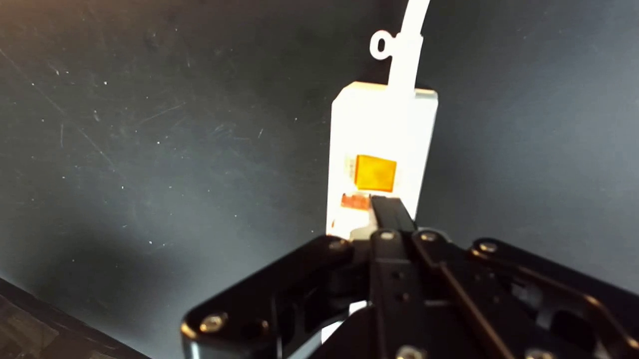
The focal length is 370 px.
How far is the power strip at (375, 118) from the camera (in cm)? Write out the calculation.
True size ≈ 5.4 cm
Edge pixels: (331, 116), (434, 121)
Size in the image = √((434 - 331)² + (121 - 116)²) = 103 px
Depth = focal length · true size / size in the image = 370 · 5.4 / 103 = 19.4 cm
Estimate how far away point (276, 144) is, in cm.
25.4
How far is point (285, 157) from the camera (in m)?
0.257
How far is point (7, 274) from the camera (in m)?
0.489
